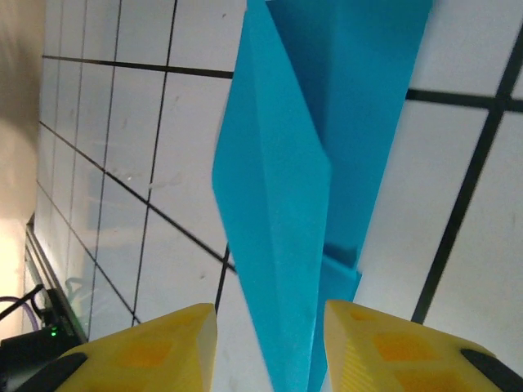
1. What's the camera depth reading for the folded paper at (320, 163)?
about 12.3 centimetres
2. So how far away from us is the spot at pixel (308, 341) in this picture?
about 13.2 centimetres
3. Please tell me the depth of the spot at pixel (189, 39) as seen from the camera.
about 20.3 centimetres
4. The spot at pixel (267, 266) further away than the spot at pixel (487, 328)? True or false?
true
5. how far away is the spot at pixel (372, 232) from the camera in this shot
about 11.9 centimetres
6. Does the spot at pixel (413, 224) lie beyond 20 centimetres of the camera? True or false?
false
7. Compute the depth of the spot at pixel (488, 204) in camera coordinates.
about 9.3 centimetres
